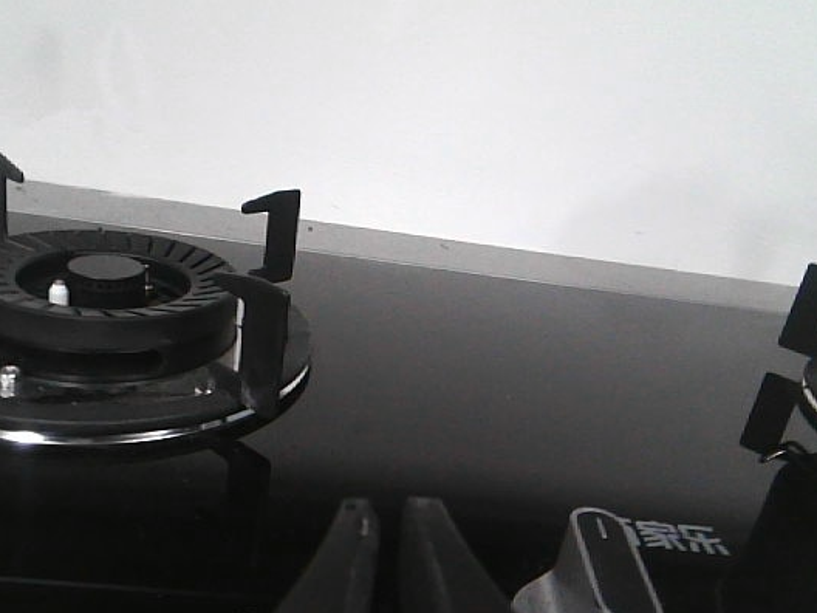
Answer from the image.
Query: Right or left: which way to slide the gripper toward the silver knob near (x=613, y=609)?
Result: Right.
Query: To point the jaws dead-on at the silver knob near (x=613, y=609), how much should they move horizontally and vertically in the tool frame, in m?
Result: Right 0.050 m and down 0.046 m.
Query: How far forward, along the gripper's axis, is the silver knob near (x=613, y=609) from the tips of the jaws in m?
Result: 0.042 m.
